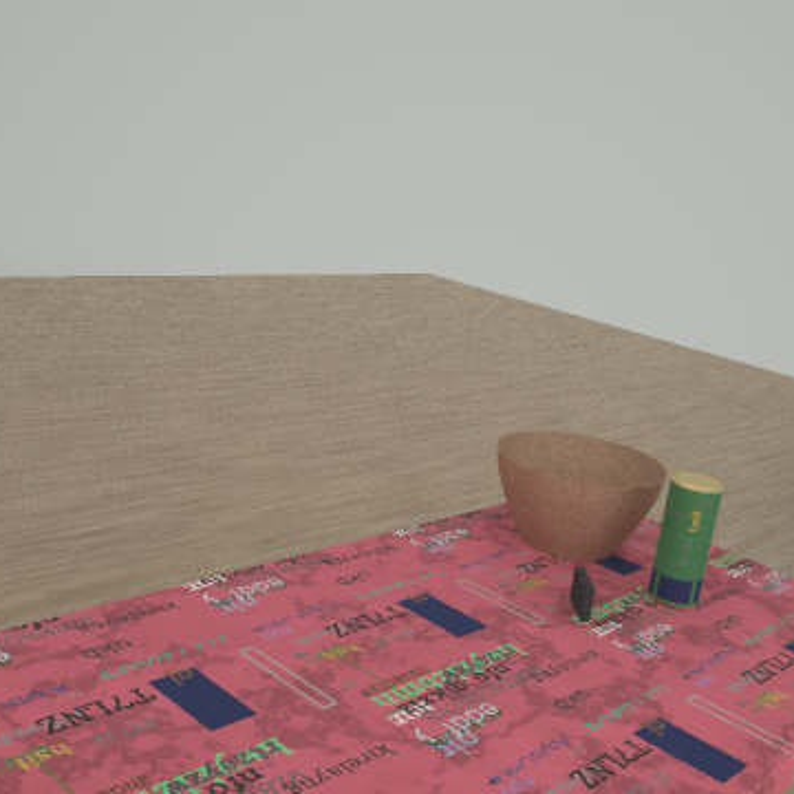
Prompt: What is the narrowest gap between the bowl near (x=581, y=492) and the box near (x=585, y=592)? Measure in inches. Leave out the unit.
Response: 3.0

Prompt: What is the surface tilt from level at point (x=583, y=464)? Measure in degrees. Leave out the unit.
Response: 71

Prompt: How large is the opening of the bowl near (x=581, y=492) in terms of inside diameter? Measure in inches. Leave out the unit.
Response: 7.5

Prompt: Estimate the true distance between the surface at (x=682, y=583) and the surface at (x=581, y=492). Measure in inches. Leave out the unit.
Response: 5.4

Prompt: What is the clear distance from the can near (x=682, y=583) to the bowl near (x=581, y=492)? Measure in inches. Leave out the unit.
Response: 1.5

